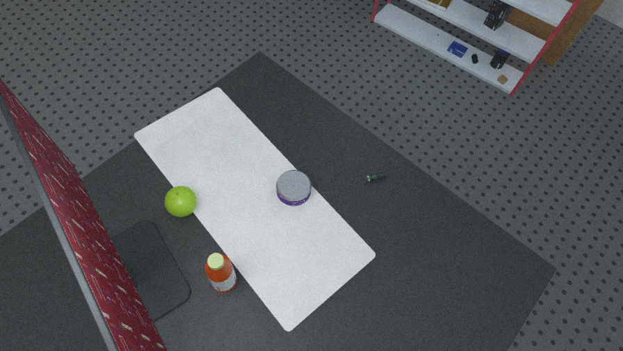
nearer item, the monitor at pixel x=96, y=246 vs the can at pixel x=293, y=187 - the monitor
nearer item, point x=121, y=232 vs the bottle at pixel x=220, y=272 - the bottle at pixel x=220, y=272
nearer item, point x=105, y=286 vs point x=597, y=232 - point x=105, y=286
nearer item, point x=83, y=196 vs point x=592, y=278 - point x=83, y=196
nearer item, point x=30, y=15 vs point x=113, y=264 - point x=113, y=264
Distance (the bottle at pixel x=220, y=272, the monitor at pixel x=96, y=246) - 9 inches
